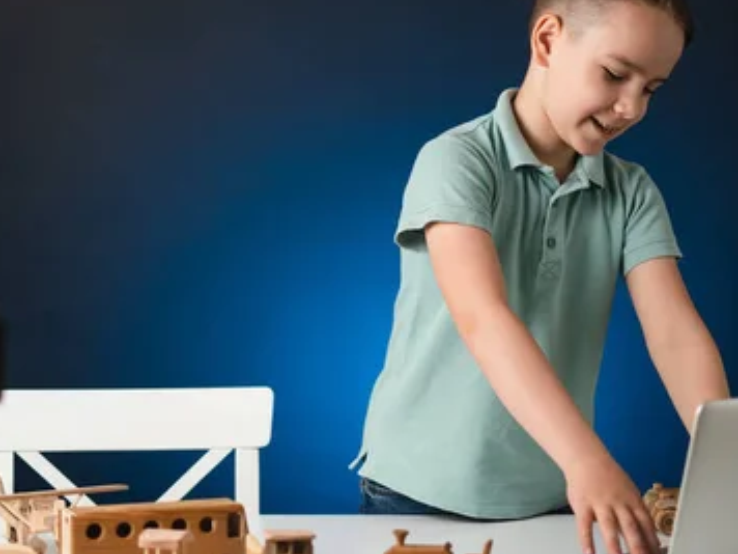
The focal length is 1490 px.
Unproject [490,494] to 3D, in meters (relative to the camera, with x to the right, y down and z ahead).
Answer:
(0.13, 0.24, 1.61)

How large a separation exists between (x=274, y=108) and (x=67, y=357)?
1.74 feet

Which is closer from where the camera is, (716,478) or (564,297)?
(716,478)

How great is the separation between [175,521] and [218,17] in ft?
4.23

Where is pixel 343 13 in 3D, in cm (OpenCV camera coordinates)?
(-4, -43, 245)

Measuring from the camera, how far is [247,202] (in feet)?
8.02

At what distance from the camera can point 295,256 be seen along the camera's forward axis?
8.03ft

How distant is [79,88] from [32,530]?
1.13 metres

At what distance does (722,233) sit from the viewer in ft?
8.03

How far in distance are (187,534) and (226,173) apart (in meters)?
1.25

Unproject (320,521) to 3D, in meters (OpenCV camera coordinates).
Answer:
(-0.05, 0.26, 1.59)

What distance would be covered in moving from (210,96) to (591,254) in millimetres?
935

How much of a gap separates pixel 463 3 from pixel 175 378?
78 cm

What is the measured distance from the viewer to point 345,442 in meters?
2.47

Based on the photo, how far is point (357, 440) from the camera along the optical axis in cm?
247

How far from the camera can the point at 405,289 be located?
1.75 metres

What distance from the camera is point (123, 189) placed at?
8.01 feet

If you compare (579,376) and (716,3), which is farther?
(716,3)

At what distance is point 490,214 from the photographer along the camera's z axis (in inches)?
64.1

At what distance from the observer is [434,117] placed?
8.06 ft

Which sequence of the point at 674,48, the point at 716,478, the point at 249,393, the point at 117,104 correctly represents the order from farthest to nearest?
the point at 117,104 → the point at 249,393 → the point at 674,48 → the point at 716,478

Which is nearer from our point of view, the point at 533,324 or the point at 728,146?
the point at 533,324

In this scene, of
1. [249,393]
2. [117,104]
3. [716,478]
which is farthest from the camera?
[117,104]
